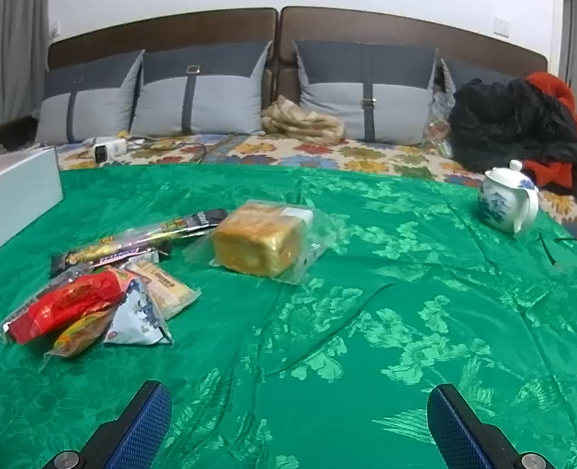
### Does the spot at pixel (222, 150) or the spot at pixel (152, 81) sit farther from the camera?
The spot at pixel (152, 81)

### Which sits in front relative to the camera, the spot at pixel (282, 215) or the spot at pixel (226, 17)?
The spot at pixel (282, 215)

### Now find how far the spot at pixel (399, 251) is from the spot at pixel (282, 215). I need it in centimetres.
15.2 cm

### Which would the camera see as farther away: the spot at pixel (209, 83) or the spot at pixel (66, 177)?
The spot at pixel (209, 83)

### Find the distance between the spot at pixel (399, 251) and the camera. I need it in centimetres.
41.0 cm

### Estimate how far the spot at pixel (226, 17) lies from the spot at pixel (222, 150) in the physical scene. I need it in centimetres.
78.0 cm

